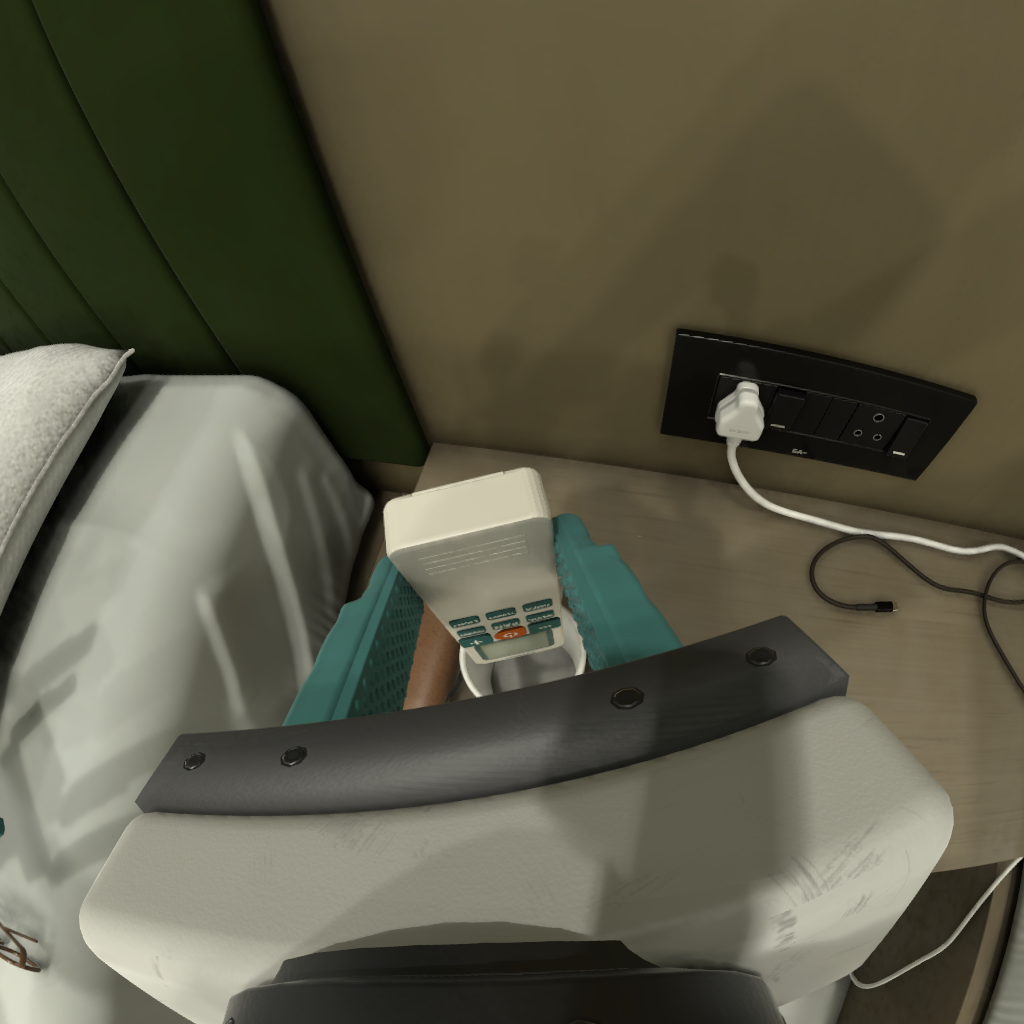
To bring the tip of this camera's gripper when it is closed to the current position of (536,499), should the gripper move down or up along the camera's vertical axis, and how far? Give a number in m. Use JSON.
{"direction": "up", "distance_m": 0.023}

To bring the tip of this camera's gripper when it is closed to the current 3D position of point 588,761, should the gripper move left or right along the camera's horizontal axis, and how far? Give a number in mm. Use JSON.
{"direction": "right", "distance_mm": 20}

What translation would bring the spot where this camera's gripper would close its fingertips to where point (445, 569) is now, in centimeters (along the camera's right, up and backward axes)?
(-1.2, 0.0, 2.1)

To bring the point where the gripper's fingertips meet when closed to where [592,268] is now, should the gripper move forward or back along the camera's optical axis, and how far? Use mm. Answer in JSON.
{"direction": "forward", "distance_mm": 112}

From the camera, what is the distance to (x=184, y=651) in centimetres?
31.2

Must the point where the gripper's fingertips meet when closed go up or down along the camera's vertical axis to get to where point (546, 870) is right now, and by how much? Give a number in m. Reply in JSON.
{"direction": "down", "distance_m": 0.016}

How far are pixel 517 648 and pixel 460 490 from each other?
134mm

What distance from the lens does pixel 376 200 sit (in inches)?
11.04

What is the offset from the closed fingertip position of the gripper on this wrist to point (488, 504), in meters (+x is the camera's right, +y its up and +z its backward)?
(0.003, 0.021, 0.034)

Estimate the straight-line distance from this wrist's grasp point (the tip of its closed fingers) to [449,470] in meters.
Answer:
0.326

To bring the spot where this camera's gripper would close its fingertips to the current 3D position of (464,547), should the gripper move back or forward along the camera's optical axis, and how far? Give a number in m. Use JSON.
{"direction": "back", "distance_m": 0.031}

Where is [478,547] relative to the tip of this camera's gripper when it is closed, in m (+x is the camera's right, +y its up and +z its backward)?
(0.000, 0.008, 0.030)

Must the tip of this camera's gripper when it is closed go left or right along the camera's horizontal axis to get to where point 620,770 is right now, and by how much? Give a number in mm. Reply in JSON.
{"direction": "right", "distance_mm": 23}

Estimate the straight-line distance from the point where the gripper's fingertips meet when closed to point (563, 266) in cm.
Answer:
21.8

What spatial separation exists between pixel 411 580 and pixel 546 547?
4.6cm

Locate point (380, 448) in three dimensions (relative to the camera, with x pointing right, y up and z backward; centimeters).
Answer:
(-13.5, 6.5, -50.4)

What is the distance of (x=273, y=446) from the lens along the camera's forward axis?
404 millimetres

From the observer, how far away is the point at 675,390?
361 mm

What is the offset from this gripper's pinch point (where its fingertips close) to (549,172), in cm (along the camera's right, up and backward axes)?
(3.2, 21.3, -5.9)

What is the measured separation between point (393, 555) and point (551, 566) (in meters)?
0.058
